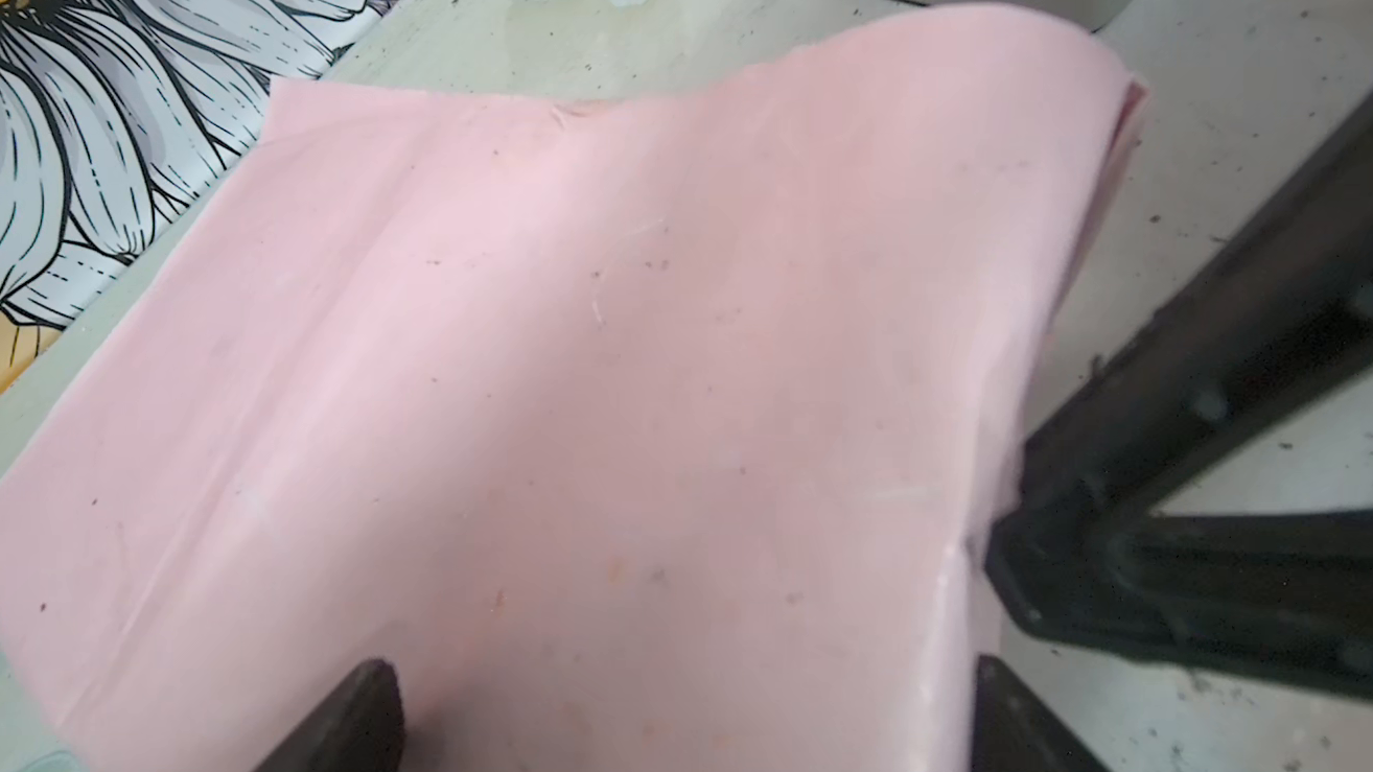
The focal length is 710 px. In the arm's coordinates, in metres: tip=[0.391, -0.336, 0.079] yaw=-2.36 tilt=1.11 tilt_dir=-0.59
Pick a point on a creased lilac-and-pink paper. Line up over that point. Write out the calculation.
Creased lilac-and-pink paper: pixel (552, 397)
Where the gripper would land: (677, 710)
Error right in the picture ≈ -0.016 m
Error up in the picture ≈ 0.040 m
Picture right, in the arm's axes = (cos(yaw), sin(yaw)) = (cos(-2.36), sin(-2.36)) = (-0.710, -0.704)
Picture up, in the arm's axes = (-sin(yaw), cos(yaw)) = (0.704, -0.710)
Move = error right * picture right + error up * picture up = -0.016 * (-0.710, -0.704) + 0.040 * (0.704, -0.710) = (0.040, -0.017) m
Target = tip + move = (0.391, -0.336) + (0.040, -0.017) = (0.431, -0.353) m
Length of the move = sqrt(0.040^2 + (-0.017)^2) = 0.043 m
Lined up before the move (within 0.02 m)? 0.043 >= 0.02, so no
